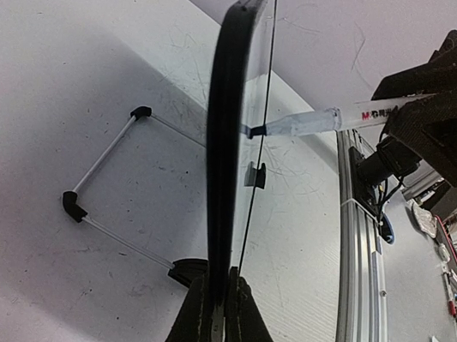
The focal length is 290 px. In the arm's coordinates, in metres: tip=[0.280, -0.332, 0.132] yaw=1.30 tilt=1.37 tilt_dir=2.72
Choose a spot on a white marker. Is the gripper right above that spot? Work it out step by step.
White marker: pixel (370, 113)
Going straight down, the gripper lands at: (114, 332)
Gap right in the picture ≈ 0.031 m
Gap up in the picture ≈ 0.053 m
Picture right, in the arm's axes = (cos(yaw), sin(yaw)) = (cos(1.30), sin(1.30)) = (0.267, 0.964)
Picture up, in the arm's axes = (-sin(yaw), cos(yaw)) = (-0.964, 0.267)
Move = gap right × picture right + gap up × picture up = 0.031 × (0.267, 0.964) + 0.053 × (-0.964, 0.267) = (-0.043, 0.044) m
Goal = tip + move = (0.280, -0.332) + (-0.043, 0.044) = (0.237, -0.288) m
Length of the move = √((-0.043)² + 0.044²) = 0.062 m
Lined up (within 0.02 m)? 0.062 ≥ 0.02, so no
